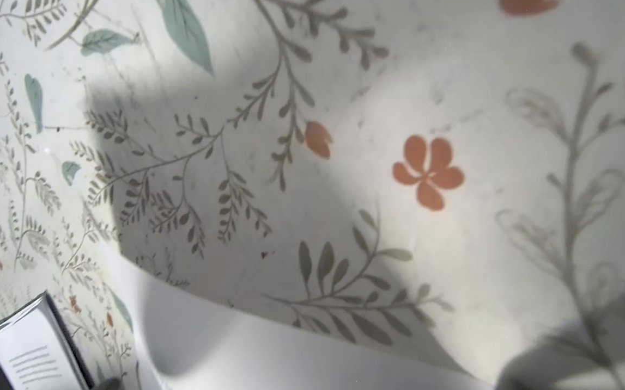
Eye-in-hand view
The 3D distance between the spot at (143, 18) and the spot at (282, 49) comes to 0.061m.
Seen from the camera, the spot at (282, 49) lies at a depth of 0.101m.
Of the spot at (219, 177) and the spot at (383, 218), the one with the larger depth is the spot at (219, 177).
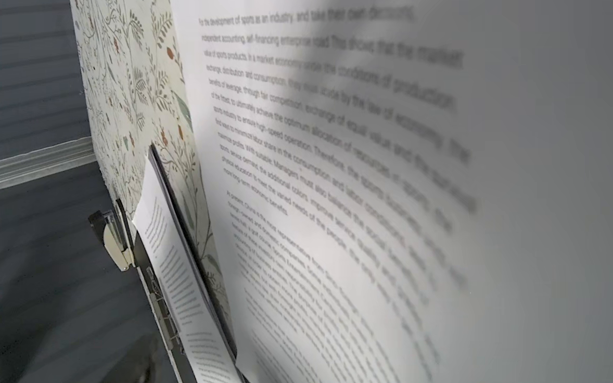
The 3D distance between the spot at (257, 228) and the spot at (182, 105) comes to 0.089m.
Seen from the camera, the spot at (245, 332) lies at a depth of 0.256m.
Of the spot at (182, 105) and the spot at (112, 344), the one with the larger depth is the spot at (112, 344).
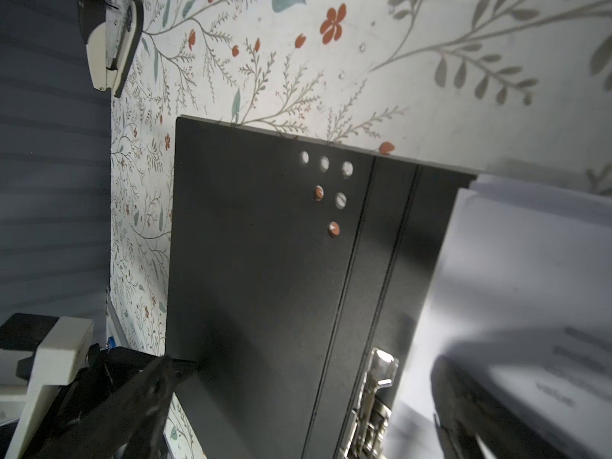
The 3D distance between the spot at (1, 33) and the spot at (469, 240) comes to 0.663m.
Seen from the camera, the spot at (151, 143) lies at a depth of 0.327m.
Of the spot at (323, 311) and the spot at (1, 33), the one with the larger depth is the spot at (1, 33).
